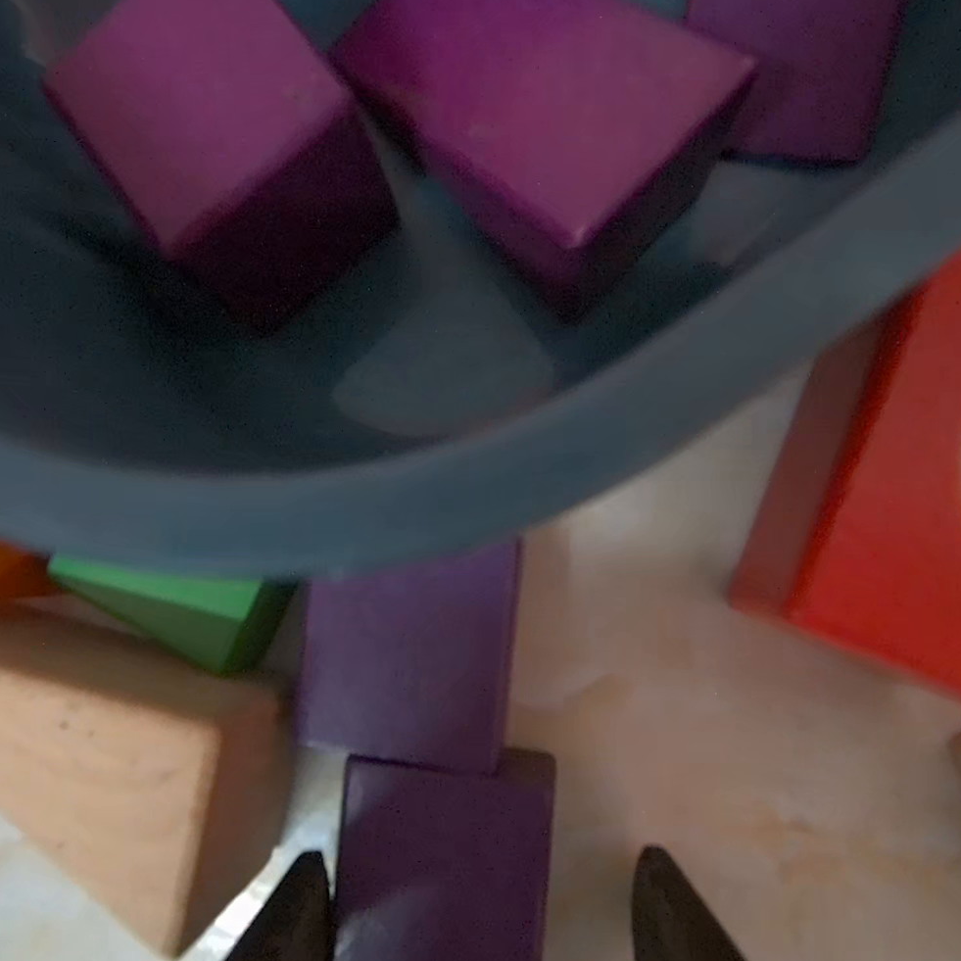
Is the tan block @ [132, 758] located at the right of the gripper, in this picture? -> No
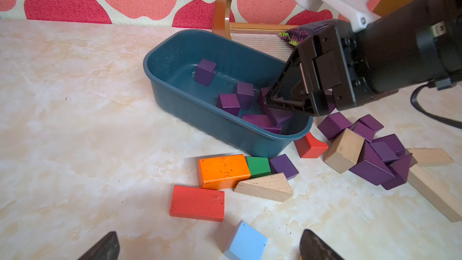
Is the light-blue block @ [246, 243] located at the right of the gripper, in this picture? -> Yes
